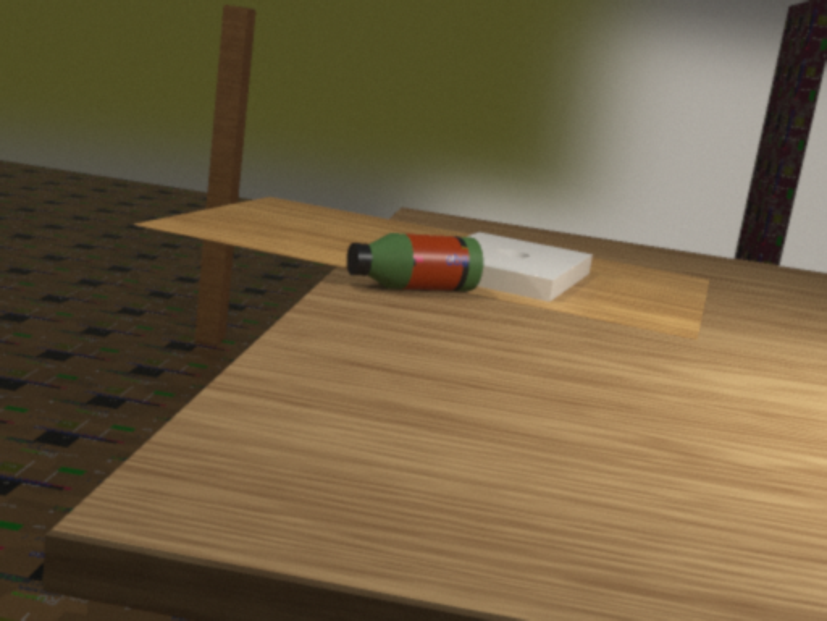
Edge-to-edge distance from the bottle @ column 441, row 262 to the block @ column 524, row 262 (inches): 0.4 inches
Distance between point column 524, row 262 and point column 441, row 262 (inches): 5.4 inches
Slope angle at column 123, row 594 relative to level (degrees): 90°
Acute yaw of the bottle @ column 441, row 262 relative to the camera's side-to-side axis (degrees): 24°
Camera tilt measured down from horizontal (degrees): 14°
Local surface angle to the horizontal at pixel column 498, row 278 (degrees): 89°
